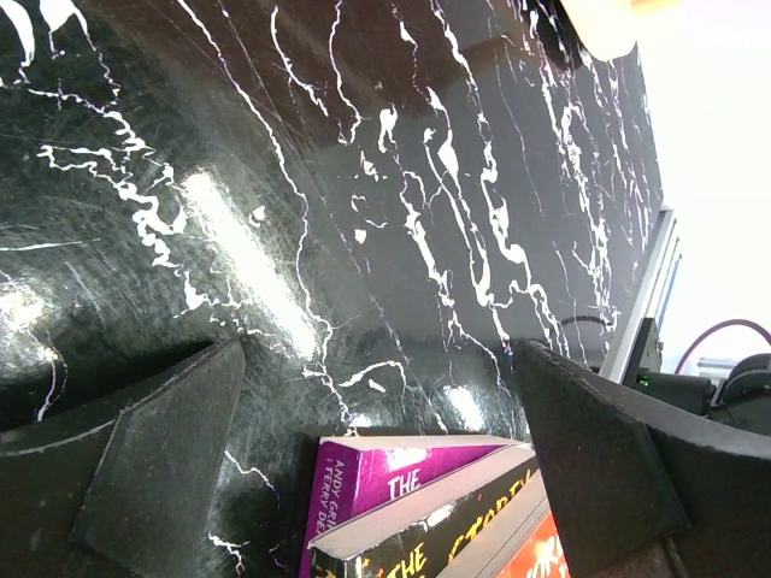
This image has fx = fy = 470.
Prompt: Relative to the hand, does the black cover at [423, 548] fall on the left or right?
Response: Right

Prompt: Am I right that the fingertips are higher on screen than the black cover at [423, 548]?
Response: Yes

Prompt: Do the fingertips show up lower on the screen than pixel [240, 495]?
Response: No

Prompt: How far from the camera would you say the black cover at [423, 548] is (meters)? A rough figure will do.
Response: 0.16 meters

